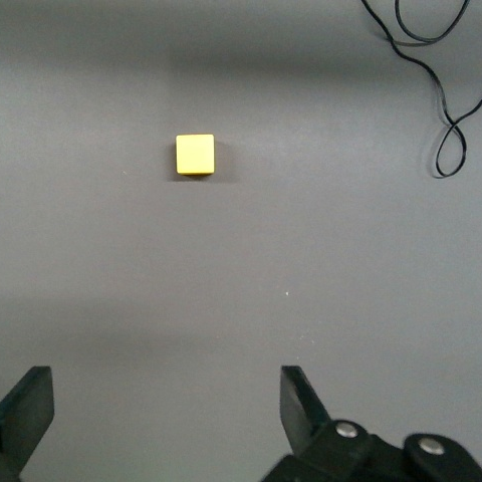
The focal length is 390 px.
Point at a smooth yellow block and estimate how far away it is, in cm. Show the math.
Position in the image: (196, 148)
Edges: (195, 135), (195, 174)
Size in the image = 174 − 135 = 39 px
Physical size ≈ 5.1 cm
Depth = focal length × physical size / size in the image = 390 × 5.1 / 39 = 51.0 cm
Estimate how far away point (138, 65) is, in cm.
55.5
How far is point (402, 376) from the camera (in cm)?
58.8
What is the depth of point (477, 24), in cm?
52.1
